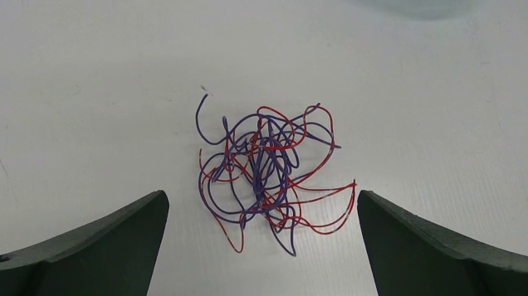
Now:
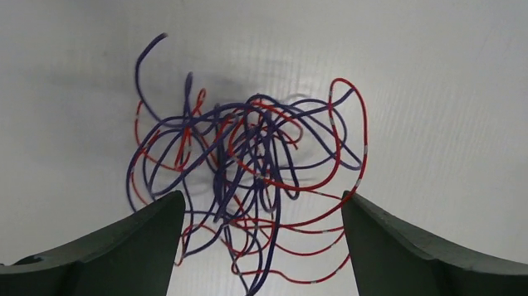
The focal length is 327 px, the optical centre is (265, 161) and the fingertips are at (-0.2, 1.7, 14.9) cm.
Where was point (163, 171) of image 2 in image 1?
[219, 184]
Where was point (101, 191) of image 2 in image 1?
[184, 208]
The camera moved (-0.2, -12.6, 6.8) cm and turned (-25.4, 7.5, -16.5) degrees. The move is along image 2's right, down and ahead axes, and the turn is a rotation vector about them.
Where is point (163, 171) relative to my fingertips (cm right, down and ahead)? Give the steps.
Match in image 1: (219, 184)
Lens distortion: small
Corrected for the turn = (219, 184) rotated by (25.4, -7.5, 16.5) degrees = (186, 10)
Parallax in y = 10 - 171 = -161 px
Pixels from centre = 10 - 161 = -151 px
Depth = (focal length * move down - pixels from centre * move ahead) / parallax = (327 * (-12.6) - (-151) * 6.8) / (-161) = (-4120.2 - (-1026.8)) / (-161) = -3093.4 / (-161) = 19.2 cm
Right of the camera = (x - centre x) * depth / focal length = (163 - 265) * 19.2 / 327 = -6.0 cm
Down from the camera = (y - centre y) * depth / focal length = (171 - 161) * 19.2 / 327 = 0.6 cm
From the fingertips = (right, down, depth) - fingertips = (-6.0, 0.6, 19.2) - (-0.2, 1.7, 14.9) = (-5.8, -1.1, 4.3) cm
Between the fingers? no
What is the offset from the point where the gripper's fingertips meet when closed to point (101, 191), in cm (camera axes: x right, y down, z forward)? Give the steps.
Match in image 1: (184, 208)
Lens distortion: small
Corrected for the turn = (184, 208) rotated by (25.4, -7.5, 16.5) degrees = (142, 25)
Parallax in y = 25 - 191 = -166 px
Pixels from centre = 25 - 161 = -136 px
Depth = (focal length * move down - pixels from centre * move ahead) / parallax = (327 * (-12.6) - (-136) * 6.8) / (-166) = (-4120.2 - (-924.8)) / (-166) = -3195.4 / (-166) = 19.2 cm
Right of the camera = (x - centre x) * depth / focal length = (101 - 265) * 19.2 / 327 = -9.6 cm
Down from the camera = (y - centre y) * depth / focal length = (191 - 161) * 19.2 / 327 = 1.8 cm
From the fingertips = (right, down, depth) - fingertips = (-9.6, 1.8, 19.2) - (-0.2, 1.7, 14.9) = (-9.4, 0.1, 4.3) cm
Between the fingers? no
